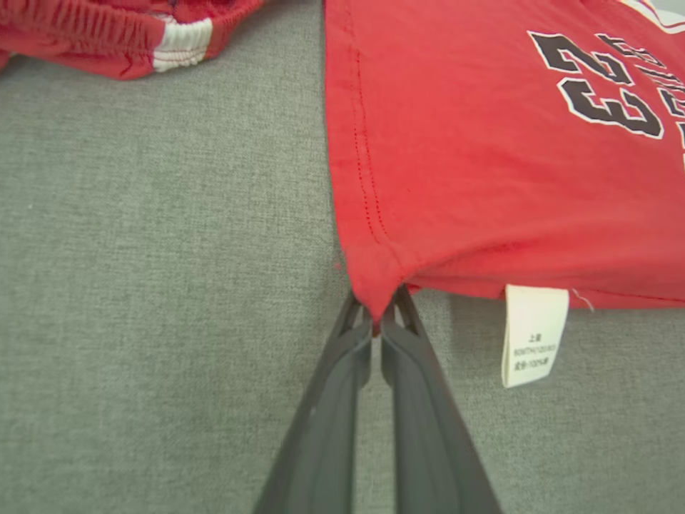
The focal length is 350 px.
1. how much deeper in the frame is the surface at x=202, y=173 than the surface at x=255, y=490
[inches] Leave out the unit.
0.9
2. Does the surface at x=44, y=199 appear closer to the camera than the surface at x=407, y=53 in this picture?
yes
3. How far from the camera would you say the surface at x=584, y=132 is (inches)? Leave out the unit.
6.9
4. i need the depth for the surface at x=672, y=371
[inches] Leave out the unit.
5.7
